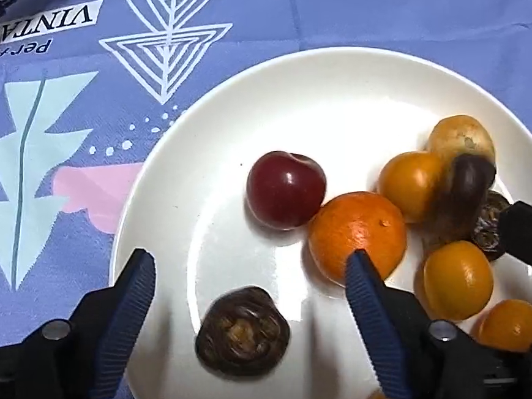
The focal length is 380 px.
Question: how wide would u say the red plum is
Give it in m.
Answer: 0.04 meters

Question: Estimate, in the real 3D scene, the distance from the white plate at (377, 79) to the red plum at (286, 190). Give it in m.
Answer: 0.10 meters

